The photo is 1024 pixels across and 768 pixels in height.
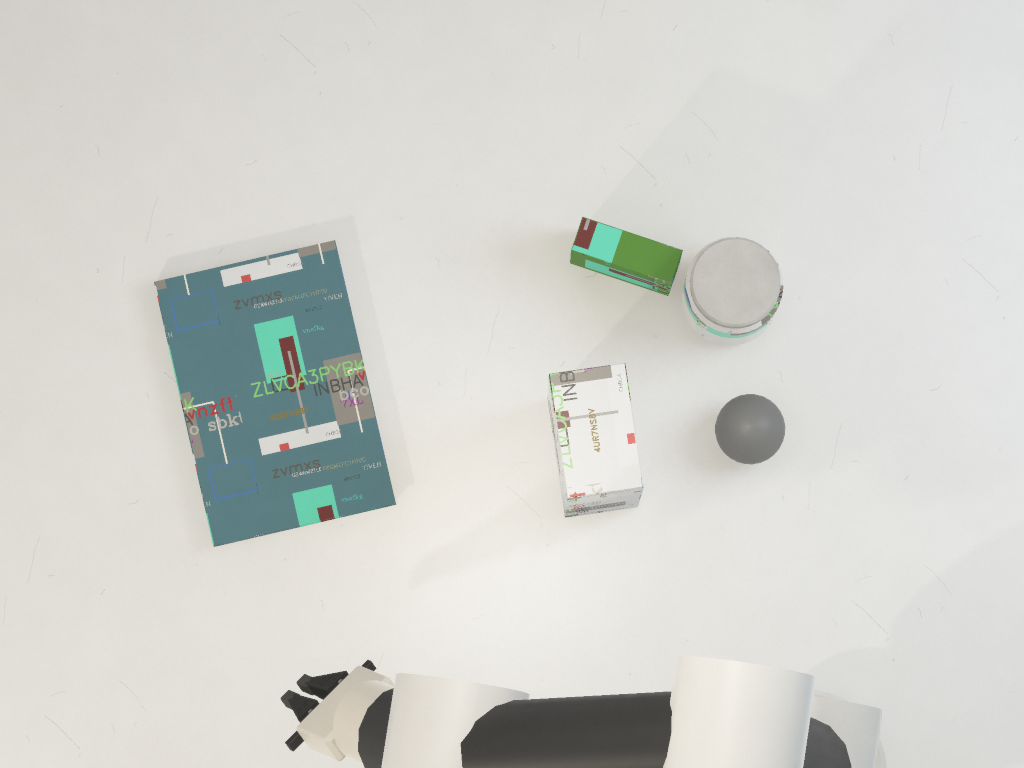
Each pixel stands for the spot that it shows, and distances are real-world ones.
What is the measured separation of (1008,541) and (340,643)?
0.548 metres

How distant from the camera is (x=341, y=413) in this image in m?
3.408

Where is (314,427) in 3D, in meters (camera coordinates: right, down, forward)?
(-0.160, 0.035, 3.406)

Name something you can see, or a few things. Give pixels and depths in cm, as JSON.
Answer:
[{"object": "jar", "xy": [732, 291], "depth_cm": 333.2}, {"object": "box", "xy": [595, 440], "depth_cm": 324.7}]

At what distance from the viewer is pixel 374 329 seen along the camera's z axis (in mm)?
3429

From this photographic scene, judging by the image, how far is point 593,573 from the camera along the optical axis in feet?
11.171

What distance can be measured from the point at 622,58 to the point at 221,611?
56.0 cm

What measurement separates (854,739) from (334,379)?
520mm

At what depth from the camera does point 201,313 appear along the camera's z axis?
341.8cm

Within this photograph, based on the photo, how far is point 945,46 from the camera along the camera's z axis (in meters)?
3.456

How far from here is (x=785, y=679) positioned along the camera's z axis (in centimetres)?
297.3

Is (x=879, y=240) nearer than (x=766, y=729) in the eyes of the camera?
No

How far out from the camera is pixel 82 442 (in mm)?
3419

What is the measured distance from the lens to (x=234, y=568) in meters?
3.406

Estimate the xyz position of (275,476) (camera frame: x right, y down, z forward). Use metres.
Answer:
(-0.192, 0.075, 3.402)

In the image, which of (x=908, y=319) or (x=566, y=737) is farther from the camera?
(x=908, y=319)

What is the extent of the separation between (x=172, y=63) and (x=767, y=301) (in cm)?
53.6
